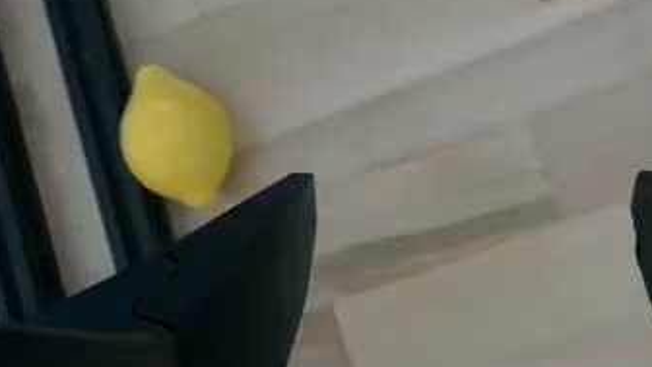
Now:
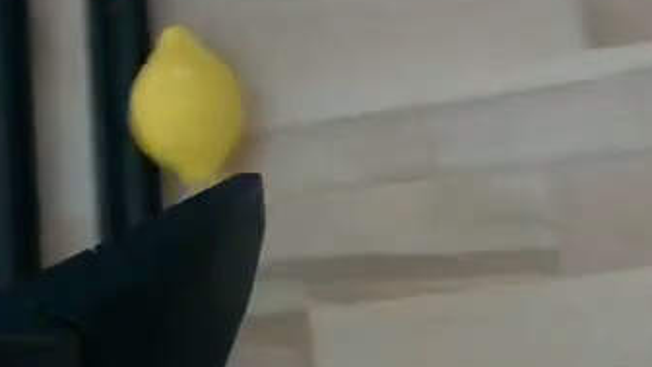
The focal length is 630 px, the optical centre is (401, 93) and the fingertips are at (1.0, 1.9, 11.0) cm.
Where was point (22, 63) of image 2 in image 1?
[12, 130]
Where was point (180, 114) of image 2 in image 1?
[170, 144]
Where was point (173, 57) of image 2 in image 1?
[153, 93]
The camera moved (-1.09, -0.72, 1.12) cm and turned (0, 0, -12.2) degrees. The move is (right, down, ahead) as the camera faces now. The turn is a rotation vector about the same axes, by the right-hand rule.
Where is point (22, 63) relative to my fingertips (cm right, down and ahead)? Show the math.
In image 1: (12, 130)
Lens distortion: small
With the camera's turn undone = (12, 130) rotated by (0, 0, 12.2) degrees = (13, 47)
Shift in y = 47 − 63 = -16 px
Pixels from centre = 47 − 93 = -46 px
Depth = (focal length × move down − pixels from centre × move ahead) / shift = (630 × (-0.72) − (-46) × 1.12) / (-16) = (-453.6 − (-51.52)) / (-16) = -402.08 / (-16) = 25.1 cm
Right of the camera ≈ -15.3 cm
Down from the camera ≈ -1.2 cm
From the fingertips = (right, down, depth) − fingertips = (-15.3, -1.2, 25.1) − (1.0, 1.9, 11.0) = (-16.3, -3.1, 14.1) cm
If I closed now, would that point be between the fingertips? no
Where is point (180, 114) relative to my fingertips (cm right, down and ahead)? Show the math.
In image 1: (170, 144)
Lens distortion: small
With the camera's turn undone = (170, 144) rotated by (0, 0, 12.2) degrees = (164, 94)
Shift in y = 94 − 114 = -20 px
Pixels from centre = 94 − 93 = 1 px
Depth = (focal length × move down − pixels from centre × move ahead) / shift = (630 × (-0.72) − 1 × 1.12) / (-20) = (-453.6 − 1.12) / (-20) = -454.72 / (-20) = 22.7 cm
Right of the camera = (x − centre x) × depth / focal length = (180 − 401) × 22.7 / 630 = -8.0 cm
Down from the camera = (y − centre y) × depth / focal length = (114 − 93) × 22.7 / 630 = 0.8 cm
From the fingertips = (right, down, depth) − fingertips = (-8.0, 0.8, 22.7) − (1.0, 1.9, 11.0) = (-9.0, -1.1, 11.7) cm
If I closed now, would that point be between the fingertips? no
